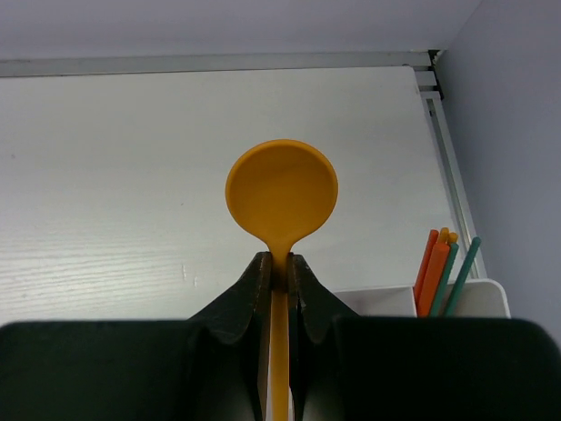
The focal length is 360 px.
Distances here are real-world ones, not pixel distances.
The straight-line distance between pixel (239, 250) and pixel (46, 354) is 12.1 inches.
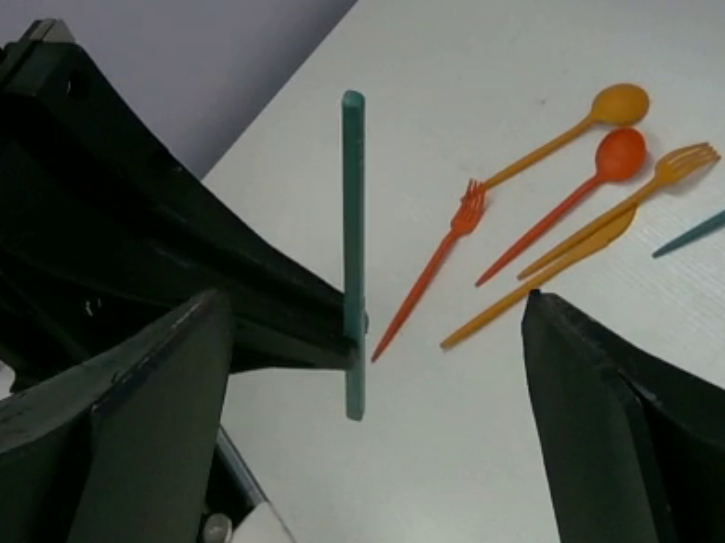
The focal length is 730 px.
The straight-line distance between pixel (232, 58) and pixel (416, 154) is 10.4 inches.
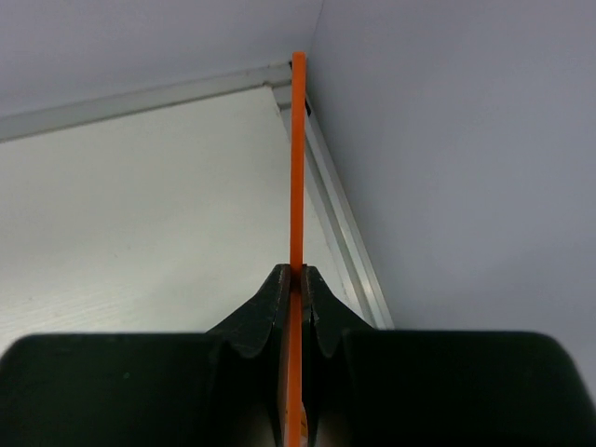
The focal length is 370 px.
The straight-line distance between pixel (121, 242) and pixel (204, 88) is 7.4 inches.
